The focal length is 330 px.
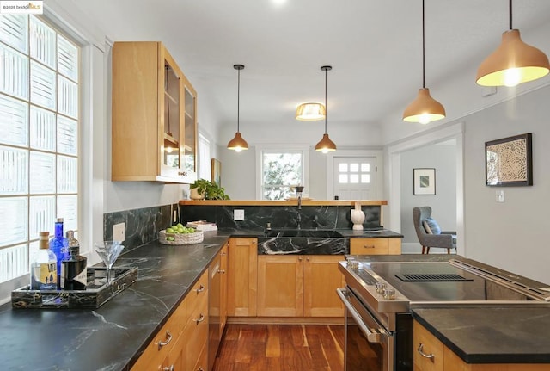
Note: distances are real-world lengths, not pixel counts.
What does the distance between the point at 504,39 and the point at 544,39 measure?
1968 millimetres

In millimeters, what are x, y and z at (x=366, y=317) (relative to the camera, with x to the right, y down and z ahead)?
(404, 581, 1469)

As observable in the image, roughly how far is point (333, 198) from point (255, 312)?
3584 mm

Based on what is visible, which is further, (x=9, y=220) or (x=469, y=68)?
(x=469, y=68)

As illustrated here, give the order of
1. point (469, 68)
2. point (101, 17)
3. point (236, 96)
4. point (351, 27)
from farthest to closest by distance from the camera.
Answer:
point (236, 96), point (469, 68), point (351, 27), point (101, 17)

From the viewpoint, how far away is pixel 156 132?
1.97 m

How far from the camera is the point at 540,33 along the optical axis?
272 cm

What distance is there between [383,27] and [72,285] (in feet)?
8.92

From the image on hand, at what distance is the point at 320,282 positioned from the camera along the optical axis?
309 centimetres

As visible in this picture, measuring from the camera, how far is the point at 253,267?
3098 mm

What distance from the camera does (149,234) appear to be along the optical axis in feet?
8.79

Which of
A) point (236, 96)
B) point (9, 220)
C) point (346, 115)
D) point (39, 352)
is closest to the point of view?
point (39, 352)

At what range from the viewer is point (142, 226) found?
2.50 m

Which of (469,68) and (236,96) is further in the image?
(236,96)

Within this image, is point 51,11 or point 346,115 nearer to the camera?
point 51,11

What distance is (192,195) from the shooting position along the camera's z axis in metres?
3.73

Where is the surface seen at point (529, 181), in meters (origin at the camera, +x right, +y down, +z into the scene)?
(2.20, -0.04, 2.87)

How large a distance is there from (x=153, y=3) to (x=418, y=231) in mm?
5287

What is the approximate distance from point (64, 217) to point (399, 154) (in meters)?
5.50

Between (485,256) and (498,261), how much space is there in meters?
0.19

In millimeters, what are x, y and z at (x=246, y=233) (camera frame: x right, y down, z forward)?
(-277, 464, 3203)

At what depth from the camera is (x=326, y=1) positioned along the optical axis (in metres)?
2.29

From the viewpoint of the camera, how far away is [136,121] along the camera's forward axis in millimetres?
1990
